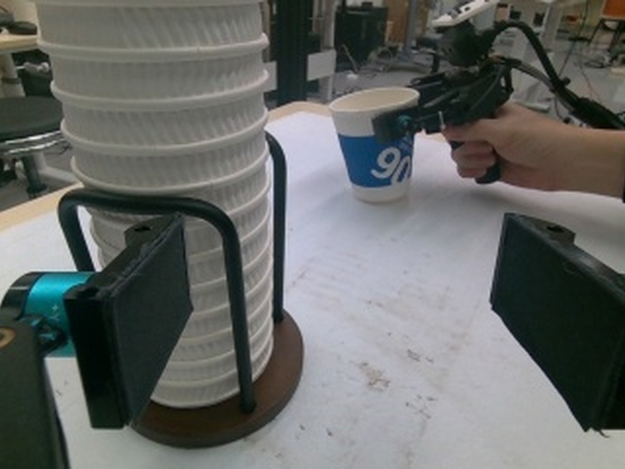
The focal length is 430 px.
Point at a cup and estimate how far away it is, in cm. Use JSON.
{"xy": [377, 163], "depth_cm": 38.9}
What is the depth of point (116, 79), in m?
0.129
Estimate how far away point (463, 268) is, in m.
0.332
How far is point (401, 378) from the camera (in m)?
0.241
